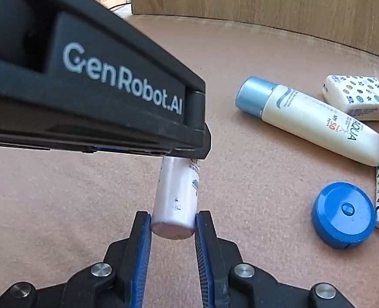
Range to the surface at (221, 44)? 0.375 meters
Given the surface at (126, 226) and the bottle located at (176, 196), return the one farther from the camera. the surface at (126, 226)
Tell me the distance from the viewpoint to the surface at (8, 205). 0.192 meters
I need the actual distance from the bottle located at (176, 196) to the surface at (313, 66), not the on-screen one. 0.300 meters
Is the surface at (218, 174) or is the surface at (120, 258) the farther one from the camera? the surface at (218, 174)
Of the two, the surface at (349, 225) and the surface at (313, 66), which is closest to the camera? the surface at (349, 225)
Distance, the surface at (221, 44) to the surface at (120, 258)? 0.359 meters
